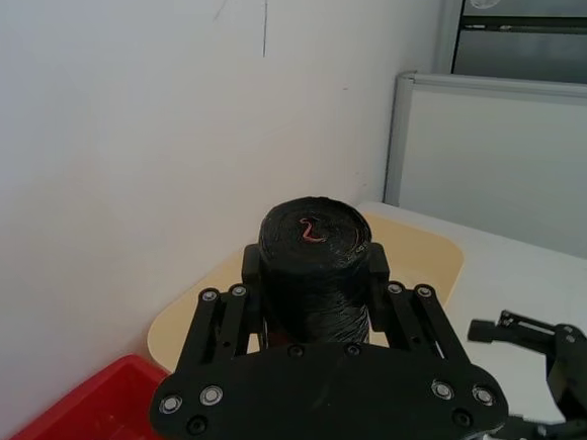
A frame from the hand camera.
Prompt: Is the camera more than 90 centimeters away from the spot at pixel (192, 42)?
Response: No.

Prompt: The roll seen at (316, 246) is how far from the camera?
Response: 15.1 centimeters.

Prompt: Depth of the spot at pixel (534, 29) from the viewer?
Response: 100.8 centimeters.

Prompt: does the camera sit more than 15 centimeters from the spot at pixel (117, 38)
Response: Yes.

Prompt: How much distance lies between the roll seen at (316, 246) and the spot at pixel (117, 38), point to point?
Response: 26.2 centimeters.

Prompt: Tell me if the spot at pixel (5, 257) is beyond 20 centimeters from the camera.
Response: Yes.

